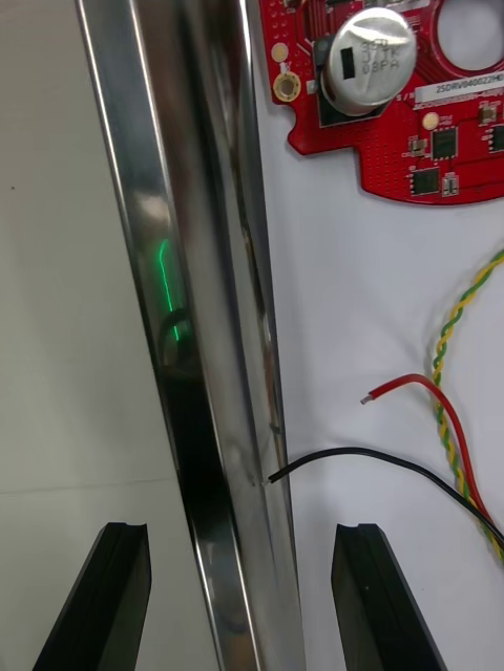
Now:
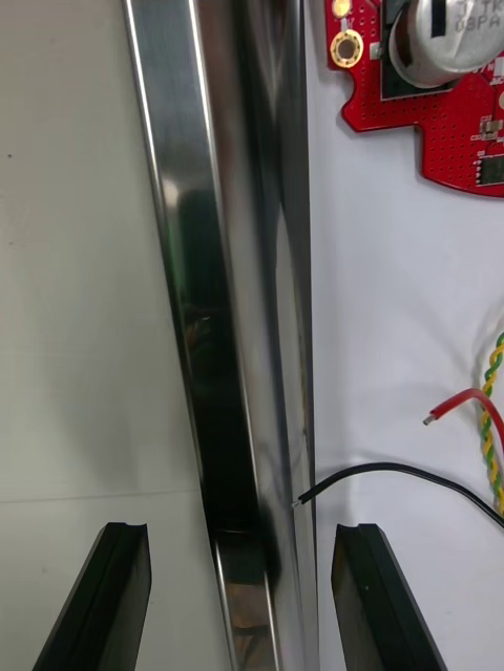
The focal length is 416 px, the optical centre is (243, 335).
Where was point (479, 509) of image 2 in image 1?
[442, 489]
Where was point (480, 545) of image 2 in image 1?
[447, 524]
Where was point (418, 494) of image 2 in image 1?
[384, 476]
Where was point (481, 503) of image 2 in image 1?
[443, 484]
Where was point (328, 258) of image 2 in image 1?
[286, 264]
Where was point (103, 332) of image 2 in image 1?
[96, 337]
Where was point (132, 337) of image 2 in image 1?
[121, 340]
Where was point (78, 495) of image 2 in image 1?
[80, 484]
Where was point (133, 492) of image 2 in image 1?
[129, 480]
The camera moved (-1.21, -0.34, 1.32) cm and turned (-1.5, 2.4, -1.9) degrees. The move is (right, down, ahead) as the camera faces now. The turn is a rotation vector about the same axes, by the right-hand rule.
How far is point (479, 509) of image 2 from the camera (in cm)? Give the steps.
Same point in image 1: (442, 489)
Lens distortion: small
Corrected for the turn = (442, 489) rotated by (1.5, -2.4, 1.9) degrees = (414, 480)
Parallax in x = 414 − 479 = -65 px
Pixels from centre = 414 − 243 = 171 px
Depth = (focal length × move right − pixels from centre × move ahead) / parallax = (416 × (-1.21) − 171 × 1.32) / (-65) = (-503.36 − 225.72) / (-65) = -729.08 / (-65) = 11.2 cm
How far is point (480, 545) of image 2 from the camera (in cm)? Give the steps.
Same point in image 1: (447, 524)
Lens distortion: small
Corrected for the turn = (447, 524) rotated by (1.5, -2.4, 1.9) degrees = (418, 514)
Parallax in x = 418 − 480 = -62 px
Pixels from centre = 418 − 243 = 175 px
Depth = (focal length × move right − pixels from centre × move ahead) / parallax = (416 × (-1.21) − 175 × 1.32) / (-62) = (-503.36 − 231) / (-62) = -734.36 / (-62) = 11.8 cm
